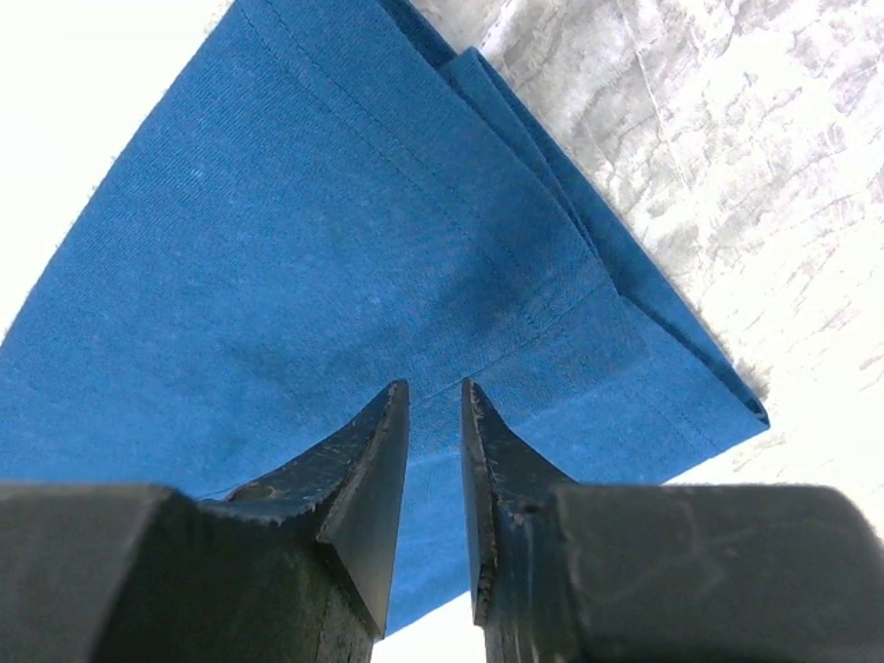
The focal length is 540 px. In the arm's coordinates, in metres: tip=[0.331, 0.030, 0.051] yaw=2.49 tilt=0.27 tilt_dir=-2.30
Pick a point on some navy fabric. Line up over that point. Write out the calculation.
Navy fabric: pixel (339, 214)
Spot straight below the gripper: (435, 323)
Offset right in the image: about -0.027 m
Offset up in the image: about 0.039 m
Image right, in the arm's axes = (cos(yaw), sin(yaw)) = (cos(2.49), sin(2.49)) = (-0.795, 0.606)
Image up, in the arm's axes = (-sin(yaw), cos(yaw)) = (-0.606, -0.795)
Move = offset right * image right + offset up * image up = -0.027 * (-0.795, 0.606) + 0.039 * (-0.606, -0.795) = (-0.002, -0.047) m
New position = tip + move = (0.331, 0.030) + (-0.002, -0.047) = (0.329, -0.017) m
Distance to move = sqrt((-0.002)^2 + (-0.047)^2) = 0.047 m
Lined up before the move (within 0.02 m)? 0.047 >= 0.02, so no
